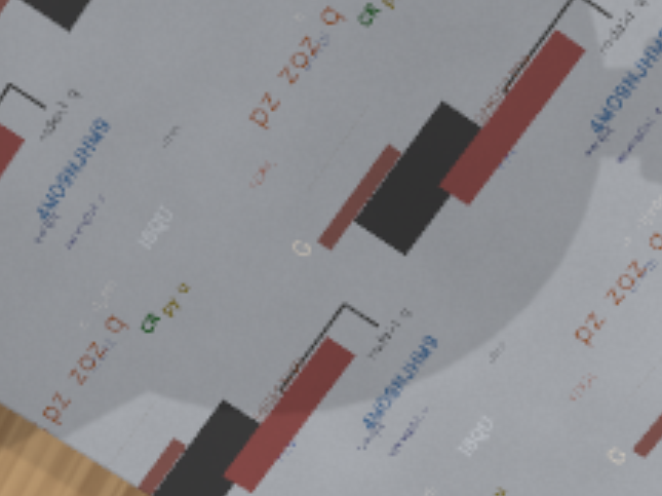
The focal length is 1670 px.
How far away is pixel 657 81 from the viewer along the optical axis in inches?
10.00

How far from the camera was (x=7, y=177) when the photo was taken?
10.62 inches

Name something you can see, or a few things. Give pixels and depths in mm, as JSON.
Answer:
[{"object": "book", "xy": [371, 137], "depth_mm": 262}]

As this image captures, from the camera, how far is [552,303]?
26.9 cm

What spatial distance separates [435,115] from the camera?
25.9cm

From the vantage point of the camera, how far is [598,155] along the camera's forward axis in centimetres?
25.9
